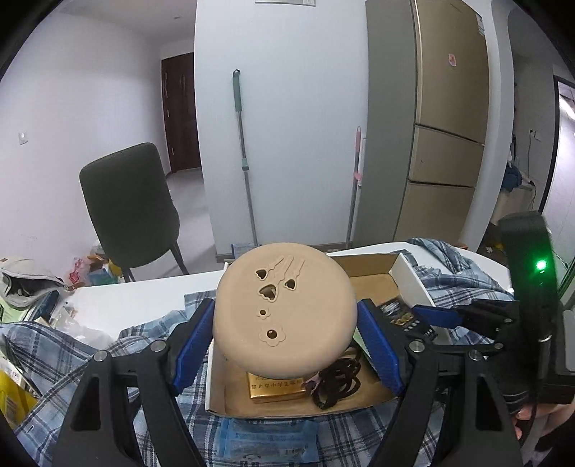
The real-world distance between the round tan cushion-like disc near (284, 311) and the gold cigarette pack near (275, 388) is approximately 115 millimeters.
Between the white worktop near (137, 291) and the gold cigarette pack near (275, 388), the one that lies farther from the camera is the white worktop.
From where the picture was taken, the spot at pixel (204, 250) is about 1690 millimeters away.
